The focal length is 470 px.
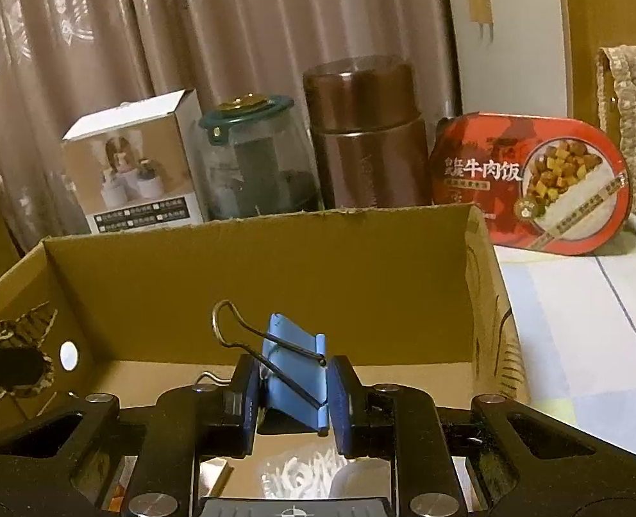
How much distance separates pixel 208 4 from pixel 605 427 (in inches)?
53.22

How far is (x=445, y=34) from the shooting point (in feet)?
3.849

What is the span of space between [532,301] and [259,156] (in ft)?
0.960

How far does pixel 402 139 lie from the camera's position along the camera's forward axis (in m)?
0.426

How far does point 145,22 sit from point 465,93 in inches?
35.37

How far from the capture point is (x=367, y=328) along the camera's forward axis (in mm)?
335

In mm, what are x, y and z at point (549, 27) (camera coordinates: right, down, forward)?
(292, -284, 499)

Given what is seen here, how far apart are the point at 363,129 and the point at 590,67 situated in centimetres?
29.6

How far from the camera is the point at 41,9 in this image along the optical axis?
4.041 ft

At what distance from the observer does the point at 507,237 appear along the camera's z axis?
0.457 metres

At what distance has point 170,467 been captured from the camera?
66mm

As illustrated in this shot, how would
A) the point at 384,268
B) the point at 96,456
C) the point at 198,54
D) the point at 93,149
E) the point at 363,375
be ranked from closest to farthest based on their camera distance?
the point at 96,456 < the point at 384,268 < the point at 363,375 < the point at 93,149 < the point at 198,54

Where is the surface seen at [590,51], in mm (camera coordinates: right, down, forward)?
(316, -234, 451)

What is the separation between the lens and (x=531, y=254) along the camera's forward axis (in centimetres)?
44.2

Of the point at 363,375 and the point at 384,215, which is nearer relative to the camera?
the point at 384,215

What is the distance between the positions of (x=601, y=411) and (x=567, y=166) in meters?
0.232

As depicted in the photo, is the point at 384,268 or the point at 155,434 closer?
the point at 155,434

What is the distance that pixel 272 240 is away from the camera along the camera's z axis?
31.2 centimetres

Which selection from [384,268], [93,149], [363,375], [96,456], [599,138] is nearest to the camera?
[96,456]

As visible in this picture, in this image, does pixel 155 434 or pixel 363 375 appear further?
pixel 363 375

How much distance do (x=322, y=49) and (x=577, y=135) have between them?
3.304 feet

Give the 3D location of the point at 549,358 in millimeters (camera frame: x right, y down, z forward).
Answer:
(173, 75, 325)

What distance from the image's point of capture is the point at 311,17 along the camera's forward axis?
1.211m
